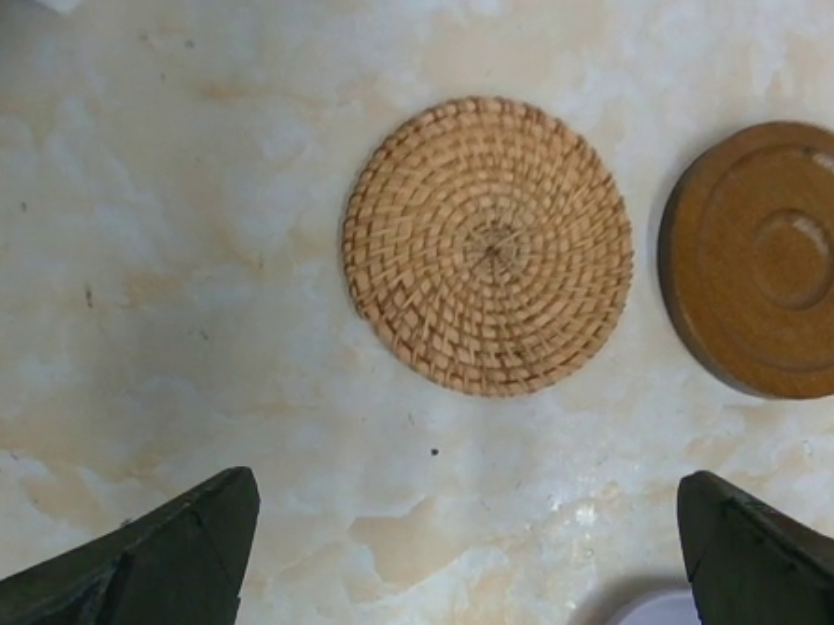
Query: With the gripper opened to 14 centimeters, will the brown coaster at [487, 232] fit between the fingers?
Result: Yes.
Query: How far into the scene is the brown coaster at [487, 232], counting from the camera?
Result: Approximately 26.0 centimeters.
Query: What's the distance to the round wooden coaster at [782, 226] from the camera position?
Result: It's 28.4 centimeters away.
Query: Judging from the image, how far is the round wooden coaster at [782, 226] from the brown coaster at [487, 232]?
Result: The distance is about 11.9 centimeters.
